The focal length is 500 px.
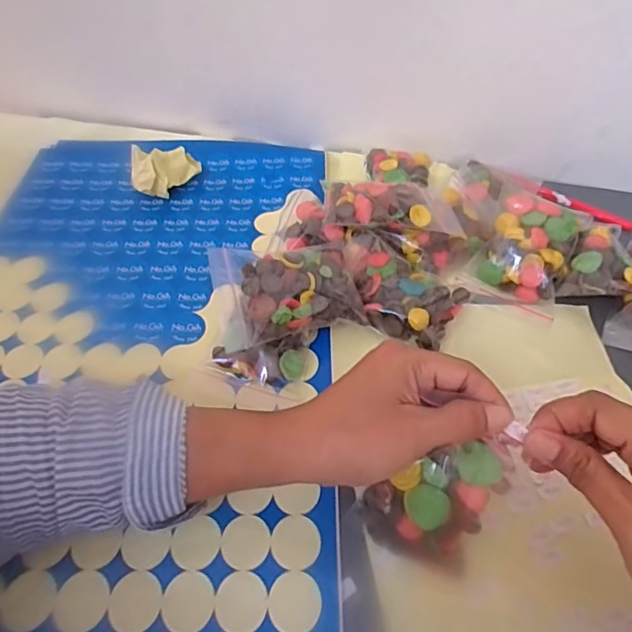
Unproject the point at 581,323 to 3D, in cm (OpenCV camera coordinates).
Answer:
(20.9, 0.2, 40.6)

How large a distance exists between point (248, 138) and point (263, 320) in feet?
0.912

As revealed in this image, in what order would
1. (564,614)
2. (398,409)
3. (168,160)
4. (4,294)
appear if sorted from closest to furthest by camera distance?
(398,409) → (564,614) → (4,294) → (168,160)

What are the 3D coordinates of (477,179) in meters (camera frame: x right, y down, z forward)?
(0.152, -0.133, 0.465)

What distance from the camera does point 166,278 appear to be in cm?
41.5

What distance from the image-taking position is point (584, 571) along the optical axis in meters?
0.312

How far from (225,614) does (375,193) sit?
29.8 cm

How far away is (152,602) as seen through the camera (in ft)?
0.971

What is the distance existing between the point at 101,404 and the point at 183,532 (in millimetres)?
94

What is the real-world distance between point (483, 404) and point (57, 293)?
12.98 inches

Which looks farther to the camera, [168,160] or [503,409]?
[168,160]

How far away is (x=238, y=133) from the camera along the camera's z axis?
53.8 centimetres

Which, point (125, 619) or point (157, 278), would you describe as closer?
point (125, 619)

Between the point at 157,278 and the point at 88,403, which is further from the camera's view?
the point at 157,278

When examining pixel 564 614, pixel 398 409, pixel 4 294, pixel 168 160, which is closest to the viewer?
pixel 398 409

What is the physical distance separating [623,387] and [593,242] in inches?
4.82

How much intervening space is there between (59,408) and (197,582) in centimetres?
12.4

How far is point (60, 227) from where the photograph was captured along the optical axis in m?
0.444

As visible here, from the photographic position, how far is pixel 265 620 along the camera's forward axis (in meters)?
0.294

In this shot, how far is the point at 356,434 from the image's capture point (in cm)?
26.5

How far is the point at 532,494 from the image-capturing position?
1.085ft

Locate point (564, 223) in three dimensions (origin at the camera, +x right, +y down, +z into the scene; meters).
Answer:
(0.201, -0.078, 0.407)

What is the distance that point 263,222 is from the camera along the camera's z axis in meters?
0.459
